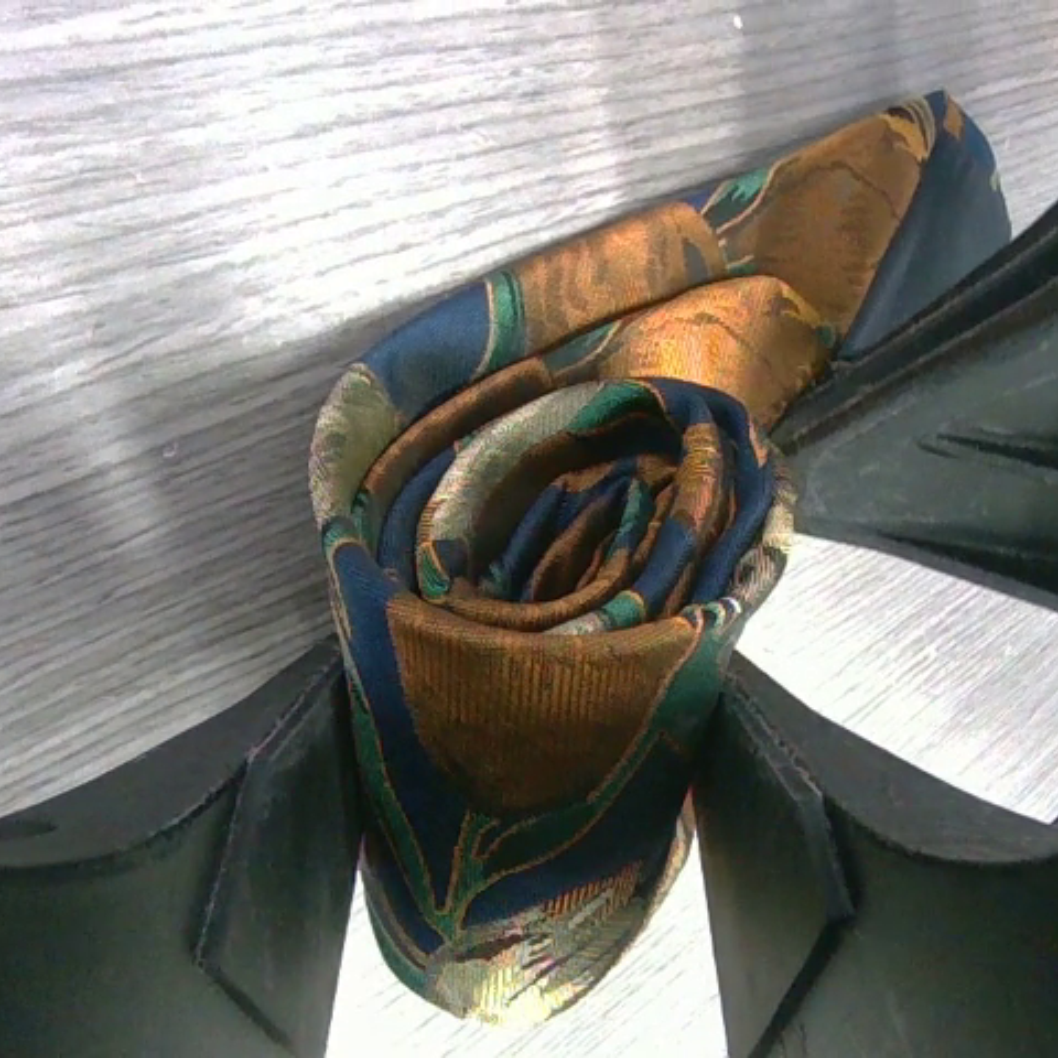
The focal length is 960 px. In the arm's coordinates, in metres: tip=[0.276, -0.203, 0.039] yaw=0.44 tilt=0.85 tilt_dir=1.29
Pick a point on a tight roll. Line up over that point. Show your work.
Tight roll: pixel (556, 554)
Going straight down, the gripper lands at: (437, 602)
Error right in the image ≈ -0.009 m (measured in the arm's xy plane; from this camera angle, the point appears right of the landing spot)
Error up in the image ≈ 0.021 m
Image right, in the arm's axes = (cos(yaw), sin(yaw)) = (cos(0.44), sin(0.44)) = (0.905, 0.426)
Image up, in the arm's axes = (-sin(yaw), cos(yaw)) = (-0.426, 0.905)
Move = error right × image right + error up × image up = -0.009 × (0.905, 0.426) + 0.021 × (-0.426, 0.905) = (-0.017, 0.015) m
Goal = tip + move = (0.276, -0.203) + (-0.017, 0.015) = (0.259, -0.188) m
Distance to move = √((-0.017)² + 0.015²) = 0.023 m
Already lined up (within 0.02 m)? 0.023 ≥ 0.02, so no
